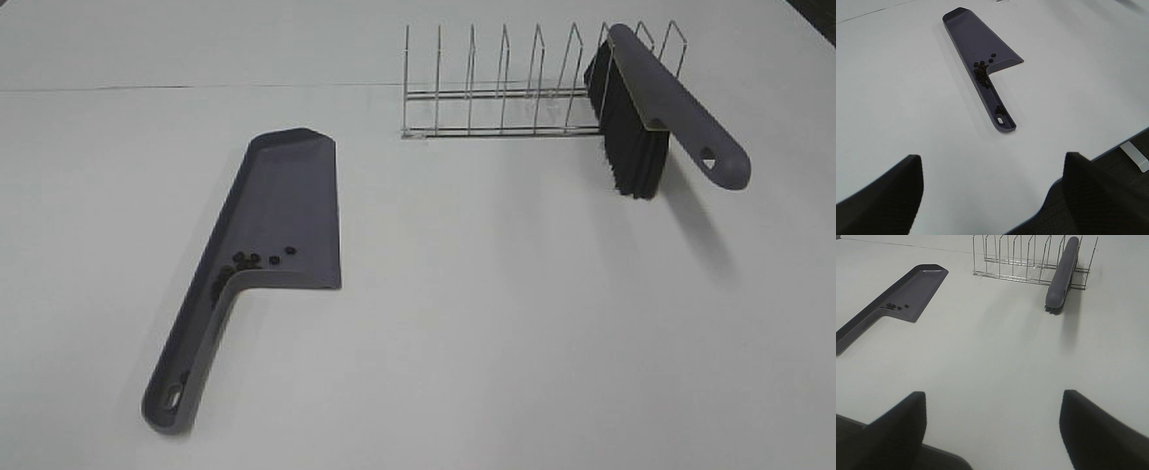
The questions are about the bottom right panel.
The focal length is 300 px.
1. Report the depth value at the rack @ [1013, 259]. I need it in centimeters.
65cm.
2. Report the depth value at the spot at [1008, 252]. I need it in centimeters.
65cm.
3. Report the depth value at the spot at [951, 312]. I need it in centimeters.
52cm.
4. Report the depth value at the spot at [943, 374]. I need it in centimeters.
42cm.
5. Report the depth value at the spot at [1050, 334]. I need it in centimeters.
48cm.
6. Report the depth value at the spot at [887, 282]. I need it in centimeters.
59cm.
